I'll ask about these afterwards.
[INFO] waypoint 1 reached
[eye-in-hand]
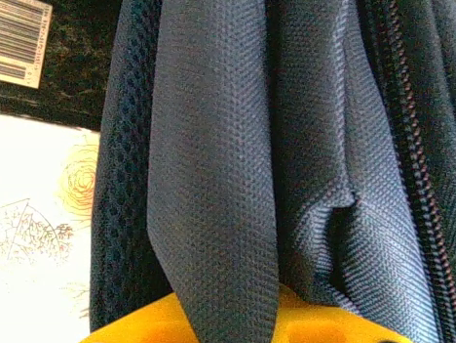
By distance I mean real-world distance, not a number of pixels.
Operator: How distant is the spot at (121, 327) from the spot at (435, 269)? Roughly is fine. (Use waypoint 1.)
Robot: Around 3 inches.
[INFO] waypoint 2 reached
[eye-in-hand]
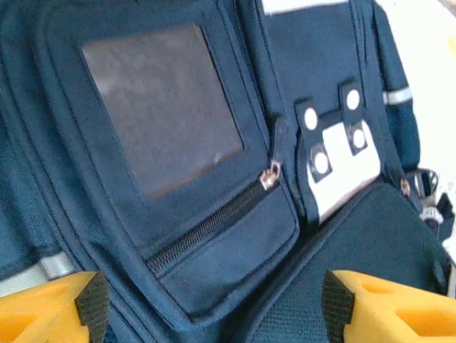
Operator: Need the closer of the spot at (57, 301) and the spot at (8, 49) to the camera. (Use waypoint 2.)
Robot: The spot at (57, 301).
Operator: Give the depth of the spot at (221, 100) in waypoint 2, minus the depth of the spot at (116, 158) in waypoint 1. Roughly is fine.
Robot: 4 inches.
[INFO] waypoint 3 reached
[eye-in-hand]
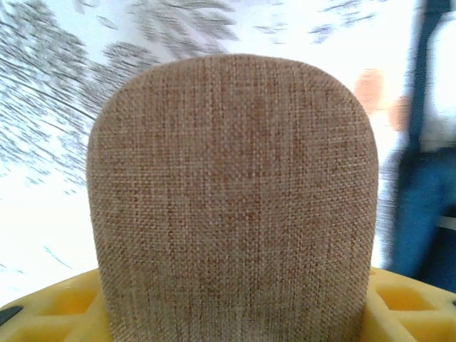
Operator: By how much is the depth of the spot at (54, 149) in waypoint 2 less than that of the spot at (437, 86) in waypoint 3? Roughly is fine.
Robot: 3 inches.
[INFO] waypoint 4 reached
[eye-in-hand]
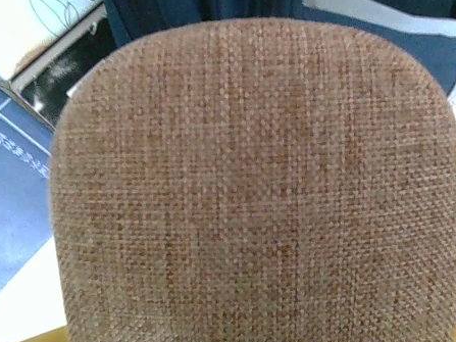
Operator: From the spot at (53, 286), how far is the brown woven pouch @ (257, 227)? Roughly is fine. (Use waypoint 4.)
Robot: Around 9 inches.
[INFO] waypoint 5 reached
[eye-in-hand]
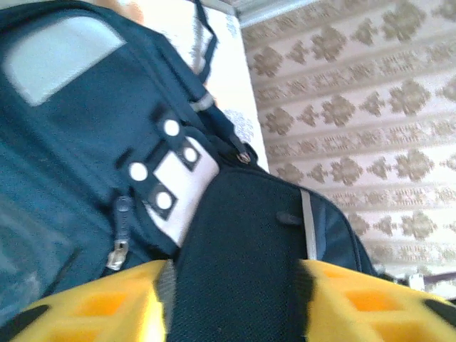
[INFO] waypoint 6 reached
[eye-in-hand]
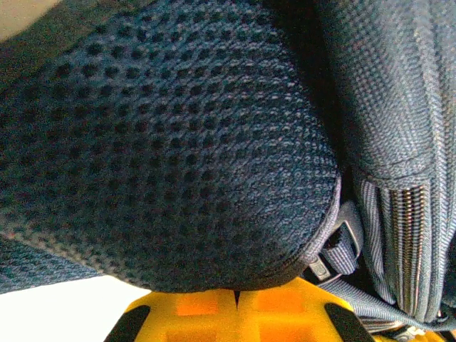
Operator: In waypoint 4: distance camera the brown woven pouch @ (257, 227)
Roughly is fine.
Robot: Around 2 inches.
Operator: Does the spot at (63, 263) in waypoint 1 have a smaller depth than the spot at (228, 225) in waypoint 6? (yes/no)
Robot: No.
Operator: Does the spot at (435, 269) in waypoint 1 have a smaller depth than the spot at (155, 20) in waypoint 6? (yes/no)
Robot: No.
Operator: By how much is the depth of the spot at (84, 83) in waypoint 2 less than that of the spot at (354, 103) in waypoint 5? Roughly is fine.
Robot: 17 inches.
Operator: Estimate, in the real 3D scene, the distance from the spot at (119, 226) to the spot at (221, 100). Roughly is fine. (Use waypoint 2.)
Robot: Around 4 inches.
